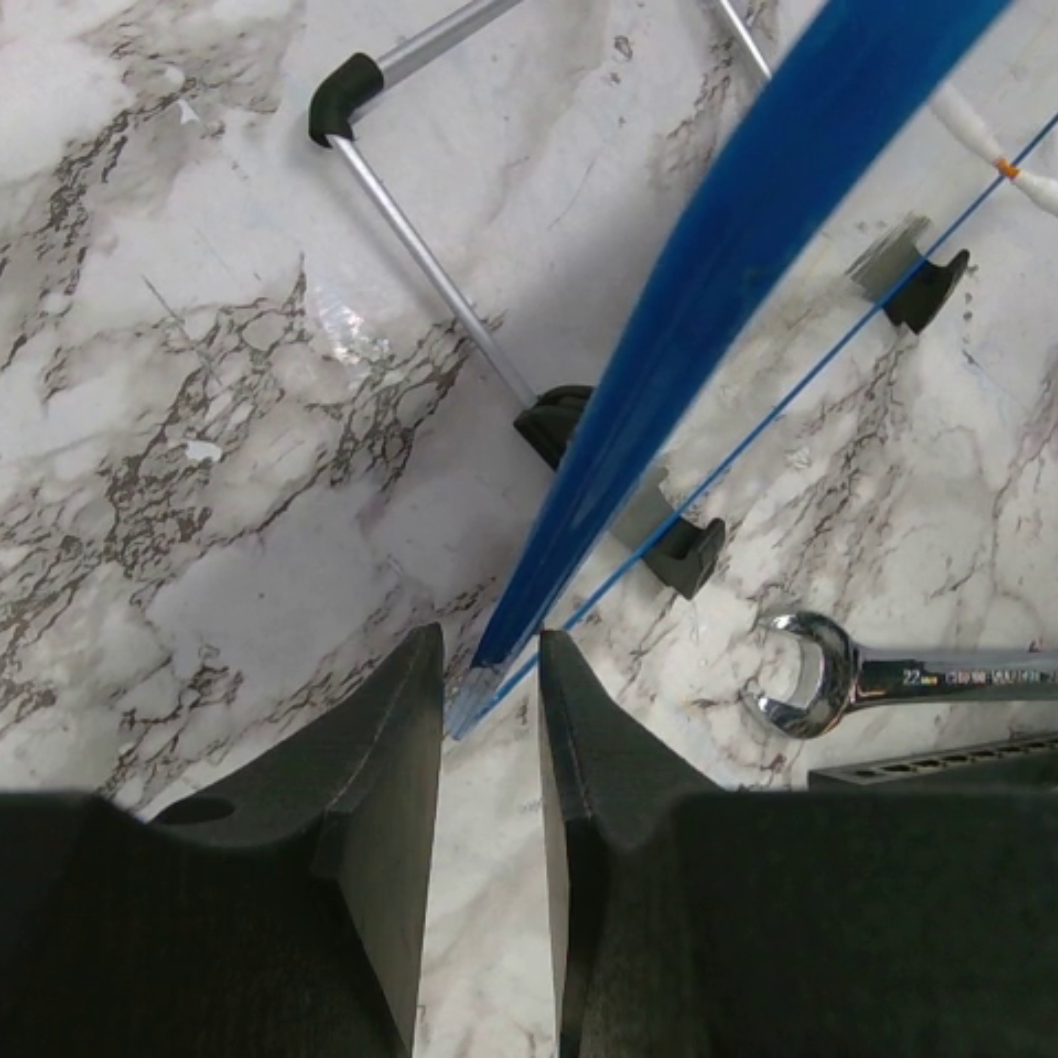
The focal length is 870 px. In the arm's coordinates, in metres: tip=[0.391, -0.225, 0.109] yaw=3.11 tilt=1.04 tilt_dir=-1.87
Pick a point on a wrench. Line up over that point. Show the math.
Wrench: pixel (858, 677)
Spot straight below the gripper: (366, 644)
Offset right in the picture ~ 0.168 m
Offset up in the picture ~ -0.012 m
Picture right, in the arm's axes = (cos(yaw), sin(yaw)) = (cos(3.11), sin(3.11)) = (-1.000, 0.032)
Picture up, in the arm's axes = (-sin(yaw), cos(yaw)) = (-0.032, -1.000)
Move = offset right * picture right + offset up * picture up = 0.168 * (-1.000, 0.032) + (-0.012) * (-0.032, -1.000) = (-0.168, 0.017) m
Target = tip + move = (0.391, -0.225) + (-0.168, 0.017) = (0.223, -0.208) m
Length of the move = sqrt((-0.168)**2 + 0.017**2) = 0.169 m
Lined up to begin with (within 0.02 m)? 0.169 >= 0.02, so no
